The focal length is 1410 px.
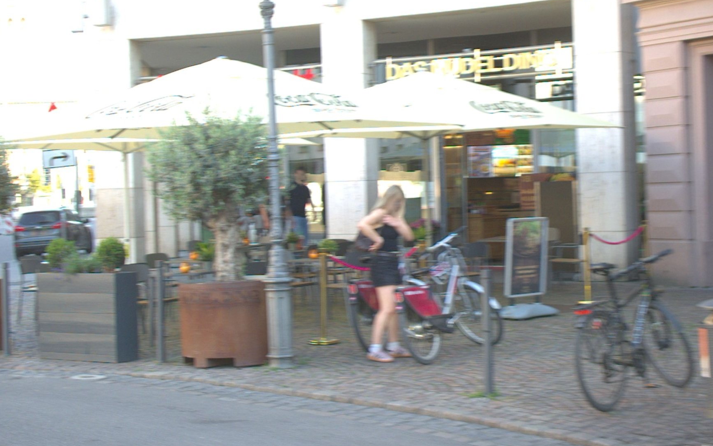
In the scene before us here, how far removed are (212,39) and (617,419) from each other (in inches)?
651

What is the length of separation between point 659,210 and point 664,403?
31.7 feet

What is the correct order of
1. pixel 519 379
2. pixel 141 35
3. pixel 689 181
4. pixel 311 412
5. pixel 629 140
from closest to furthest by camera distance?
1. pixel 311 412
2. pixel 519 379
3. pixel 689 181
4. pixel 629 140
5. pixel 141 35

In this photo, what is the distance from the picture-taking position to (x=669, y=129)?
19.4 m

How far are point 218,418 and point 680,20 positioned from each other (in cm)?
1126

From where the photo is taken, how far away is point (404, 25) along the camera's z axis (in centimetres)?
2354

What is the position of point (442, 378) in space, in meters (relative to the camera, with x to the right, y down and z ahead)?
(0.71, 1.26, 11.51)

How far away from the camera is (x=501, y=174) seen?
34982mm

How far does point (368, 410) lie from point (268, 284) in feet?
7.88

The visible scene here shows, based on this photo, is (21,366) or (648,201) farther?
(648,201)

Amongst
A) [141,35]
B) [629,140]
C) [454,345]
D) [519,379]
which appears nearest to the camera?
[519,379]

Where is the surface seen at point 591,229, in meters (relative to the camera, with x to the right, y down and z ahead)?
(3.47, 0.10, 20.84)

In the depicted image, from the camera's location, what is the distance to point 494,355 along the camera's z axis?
1271 centimetres

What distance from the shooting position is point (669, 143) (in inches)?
761

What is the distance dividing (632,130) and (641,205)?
1090 millimetres

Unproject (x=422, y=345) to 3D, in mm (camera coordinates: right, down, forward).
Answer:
(567, 1055, 12188)

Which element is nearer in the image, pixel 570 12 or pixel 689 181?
pixel 689 181

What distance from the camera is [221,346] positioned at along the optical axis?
12548mm

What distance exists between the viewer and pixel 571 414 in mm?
9824

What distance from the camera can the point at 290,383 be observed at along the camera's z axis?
11.5 meters

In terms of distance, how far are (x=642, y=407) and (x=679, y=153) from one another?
9669 mm

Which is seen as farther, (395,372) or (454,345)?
(454,345)

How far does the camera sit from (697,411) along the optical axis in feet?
31.9
